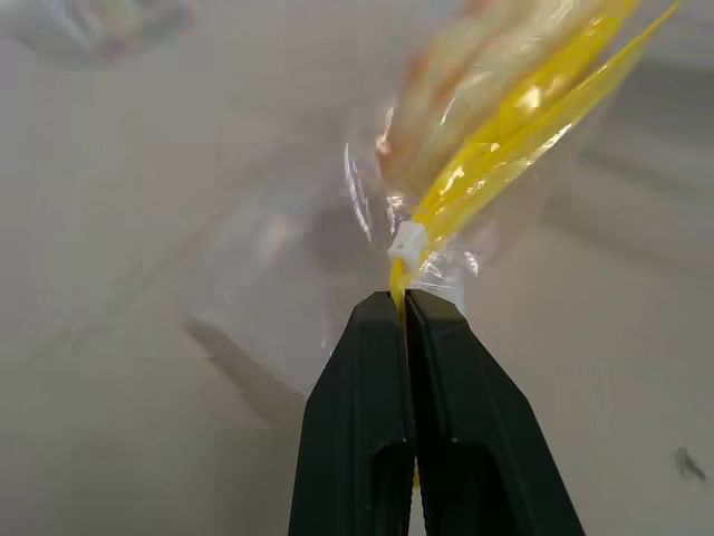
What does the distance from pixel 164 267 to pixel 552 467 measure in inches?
7.80

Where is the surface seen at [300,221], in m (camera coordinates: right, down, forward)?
(-0.027, -0.026, 0.212)

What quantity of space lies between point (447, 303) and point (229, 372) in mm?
113

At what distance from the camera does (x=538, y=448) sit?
60mm

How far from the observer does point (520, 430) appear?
61 millimetres

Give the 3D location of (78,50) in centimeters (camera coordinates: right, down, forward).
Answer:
(-23.7, -19.4, 37.1)

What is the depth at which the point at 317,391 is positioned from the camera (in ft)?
0.223

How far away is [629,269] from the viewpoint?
18.0 cm

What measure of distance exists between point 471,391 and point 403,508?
0.019 metres

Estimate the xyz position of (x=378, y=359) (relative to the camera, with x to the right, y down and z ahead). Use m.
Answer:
(0.004, 0.013, 0.069)

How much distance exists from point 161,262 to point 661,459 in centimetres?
21.6

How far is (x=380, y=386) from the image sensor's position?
65mm

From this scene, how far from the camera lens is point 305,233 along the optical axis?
20.6 cm

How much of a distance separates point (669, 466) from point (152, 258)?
8.88 inches

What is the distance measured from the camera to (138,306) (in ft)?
0.659

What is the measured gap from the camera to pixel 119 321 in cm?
19.7

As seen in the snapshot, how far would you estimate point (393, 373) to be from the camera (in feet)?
0.220

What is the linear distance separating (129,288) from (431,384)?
185 mm
